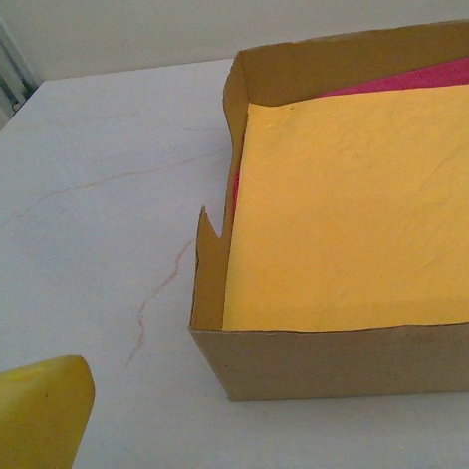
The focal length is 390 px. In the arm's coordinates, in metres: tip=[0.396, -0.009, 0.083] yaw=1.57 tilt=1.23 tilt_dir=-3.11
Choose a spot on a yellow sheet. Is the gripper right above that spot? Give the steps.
Yellow sheet: pixel (441, 204)
Spot straight below the gripper: (304, 457)
Offset right in the picture ≈ 0.077 m
Offset up in the picture ≈ 0.110 m
Picture right, in the arm's axes = (cos(yaw), sin(yaw)) = (cos(1.57), sin(1.57)) = (0.001, 1.000)
Picture up, in the arm's axes = (-sin(yaw), cos(yaw)) = (-1.000, 0.001)
Move = offset right * picture right + offset up * picture up = 0.077 * (0.001, 1.000) + 0.110 * (-1.000, 0.001) = (-0.110, 0.077) m
Goal = tip + move = (0.396, -0.009) + (-0.110, 0.077) = (0.286, 0.068) m
Length of the move = sqrt((-0.110)^2 + 0.077^2) = 0.134 m
Lined up (within 0.02 m)? 0.134 >= 0.02, so no
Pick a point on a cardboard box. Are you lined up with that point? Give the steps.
Cardboard box: pixel (416, 358)
Spot straight below the gripper: (304, 457)
Offset right in the picture ≈ 0.039 m
Offset up in the picture ≈ 0.017 m
Picture right, in the arm's axes = (cos(yaw), sin(yaw)) = (cos(1.57), sin(1.57)) = (0.001, 1.000)
Picture up, in the arm's axes = (-sin(yaw), cos(yaw)) = (-1.000, 0.001)
Move = offset right * picture right + offset up * picture up = 0.039 * (0.001, 1.000) + 0.017 * (-1.000, 0.001) = (-0.017, 0.039) m
Goal = tip + move = (0.396, -0.009) + (-0.017, 0.039) = (0.379, 0.030) m
Length of the move = sqrt((-0.017)^2 + 0.039^2) = 0.043 m
Lined up (within 0.02 m)? 0.043 >= 0.02, so no
